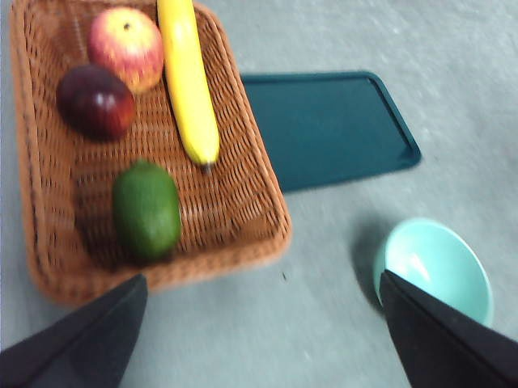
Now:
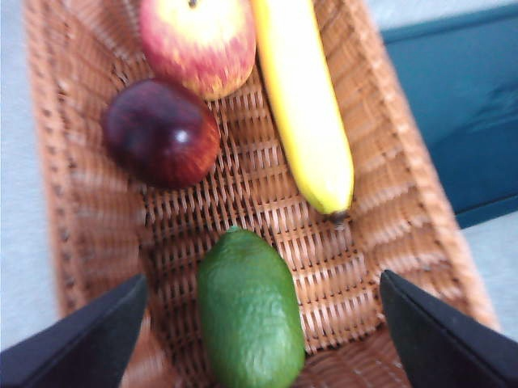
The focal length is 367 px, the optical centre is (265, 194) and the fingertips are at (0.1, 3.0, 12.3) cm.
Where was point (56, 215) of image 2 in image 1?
[24, 132]
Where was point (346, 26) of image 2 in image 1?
[220, 58]
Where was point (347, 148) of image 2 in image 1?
[216, 127]
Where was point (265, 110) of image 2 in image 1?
[167, 106]
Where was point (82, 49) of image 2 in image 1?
[44, 46]
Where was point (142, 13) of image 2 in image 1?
[91, 29]
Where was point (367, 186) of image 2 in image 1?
[227, 153]
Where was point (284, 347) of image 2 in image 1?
[167, 220]
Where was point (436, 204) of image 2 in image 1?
[262, 157]
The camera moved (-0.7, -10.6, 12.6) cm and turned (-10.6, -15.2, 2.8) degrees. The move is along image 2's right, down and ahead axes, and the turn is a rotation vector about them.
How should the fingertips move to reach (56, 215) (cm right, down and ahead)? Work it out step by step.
Same point in image 1: (24, 132)
Lens distortion: small
With the camera's turn undone = (24, 132) rotated by (10.6, 15.2, -2.8) degrees = (134, 80)
Parallax in y = 80 - 215 = -135 px
Pixels from centre = 80 - 194 = -114 px
Depth = (focal length × move down - pixels from centre × move ahead) / parallax = (367 × (-10.6) - (-114) × 12.6) / (-135) = (-3890.2 - (-1436.4)) / (-135) = -2453.8 / (-135) = 18.2 cm
Right of the camera = (x - centre x) × depth / focal length = (56 - 265) × 18.2 / 367 = -10.4 cm
Down from the camera = (y - centre y) × depth / focal length = (215 - 194) × 18.2 / 367 = 1.0 cm
Offset = (right, down, depth) - fingertips = (-10.4, 1.0, 18.2) - (0.1, 3.0, 12.3) = (-10.5, -2.0, 5.9) cm
Between the fingers? no
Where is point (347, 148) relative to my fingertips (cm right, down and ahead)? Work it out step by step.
Same point in image 1: (216, 127)
Lens distortion: small
With the camera's turn undone = (216, 127) rotated by (10.6, 15.2, -2.8) degrees = (309, 54)
Parallax in y = 54 - 148 = -94 px
Pixels from centre = 54 - 194 = -140 px
Depth = (focal length × move down - pixels from centre × move ahead) / parallax = (367 × (-10.6) - (-140) × 12.6) / (-94) = (-3890.2 - (-1764)) / (-94) = -2126.2 / (-94) = 22.6 cm
Right of the camera = (x - centre x) × depth / focal length = (347 - 265) × 22.6 / 367 = 5.0 cm
Down from the camera = (y - centre y) × depth / focal length = (148 - 194) × 22.6 / 367 = -2.8 cm
Offset = (right, down, depth) - fingertips = (5.0, -2.8, 22.6) - (0.1, 3.0, 12.3) = (4.9, -5.8, 10.3) cm
Between the fingers? no
